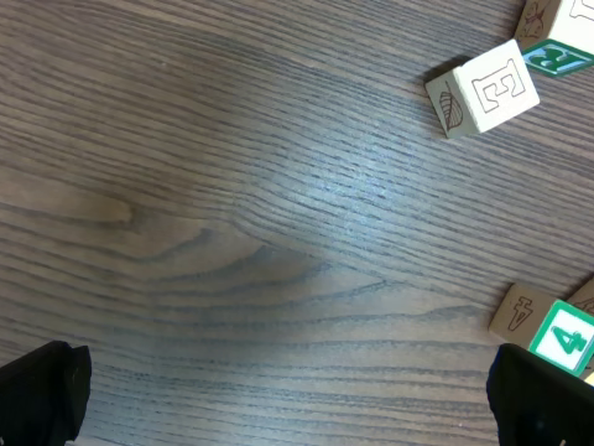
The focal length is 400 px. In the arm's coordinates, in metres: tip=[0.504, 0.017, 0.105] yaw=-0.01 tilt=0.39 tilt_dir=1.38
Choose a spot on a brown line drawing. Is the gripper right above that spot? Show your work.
Brown line drawing: pixel (524, 311)
Where the gripper would land: (255, 275)
Offset right in the picture ≈ 0.132 m
Offset up in the picture ≈ -0.015 m
Picture right, in the arm's axes = (cos(yaw), sin(yaw)) = (cos(-0.01), sin(-0.01)) = (1.000, -0.010)
Picture up, in the arm's axes = (-sin(yaw), cos(yaw)) = (0.010, 1.000)
Move = offset right × picture right + offset up × picture up = 0.132 × (1.000, -0.010) + (-0.015) × (0.010, 1.000) = (0.132, -0.016) m
Goal = tip + move = (0.504, 0.017) + (0.132, -0.016) = (0.636, 0.001) m
Distance to move = √(0.132² + (-0.016)²) = 0.133 m
Lined up (within 0.02 m)? 0.133 ≥ 0.02, so no
